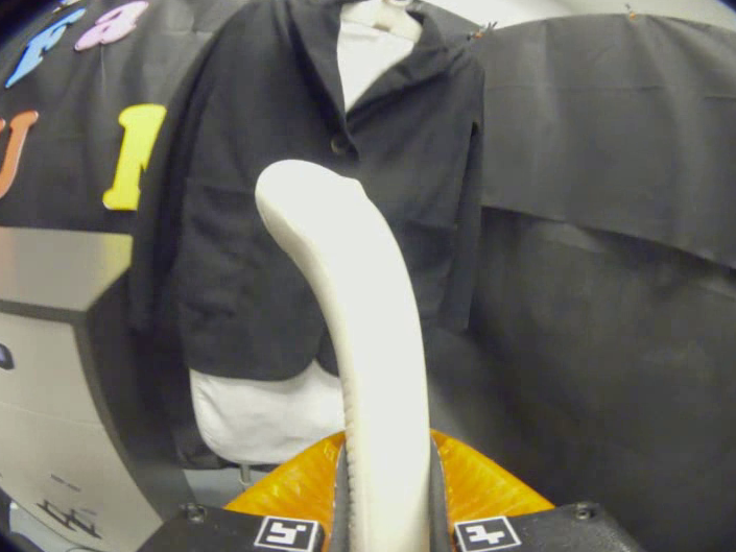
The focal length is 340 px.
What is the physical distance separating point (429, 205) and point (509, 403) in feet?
1.85

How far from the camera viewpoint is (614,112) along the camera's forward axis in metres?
0.44

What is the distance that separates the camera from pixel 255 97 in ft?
1.03

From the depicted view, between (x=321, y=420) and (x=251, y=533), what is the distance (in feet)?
1.29

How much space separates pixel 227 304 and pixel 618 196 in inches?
25.16

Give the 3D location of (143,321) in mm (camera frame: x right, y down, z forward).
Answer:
(-279, 57, 342)

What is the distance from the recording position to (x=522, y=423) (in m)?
0.63

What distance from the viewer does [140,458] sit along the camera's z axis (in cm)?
33.4

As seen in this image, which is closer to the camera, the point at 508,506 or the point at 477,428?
the point at 508,506

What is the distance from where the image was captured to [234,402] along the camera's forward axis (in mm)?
362

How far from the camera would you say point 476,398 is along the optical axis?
76.3cm

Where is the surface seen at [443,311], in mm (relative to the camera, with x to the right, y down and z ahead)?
(112, 60, 491)

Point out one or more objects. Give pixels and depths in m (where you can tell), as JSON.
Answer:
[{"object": "black cloth jacket", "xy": [241, 200], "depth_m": 0.338}, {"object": "white shirt", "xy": [246, 414], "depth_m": 0.372}, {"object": "pale hanger", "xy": [388, 13]}]

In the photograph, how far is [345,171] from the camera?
1.221 feet

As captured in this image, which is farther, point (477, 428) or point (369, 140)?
point (477, 428)

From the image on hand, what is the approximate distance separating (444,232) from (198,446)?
974mm

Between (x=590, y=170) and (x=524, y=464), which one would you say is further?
(x=524, y=464)

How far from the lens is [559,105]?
55.0 cm
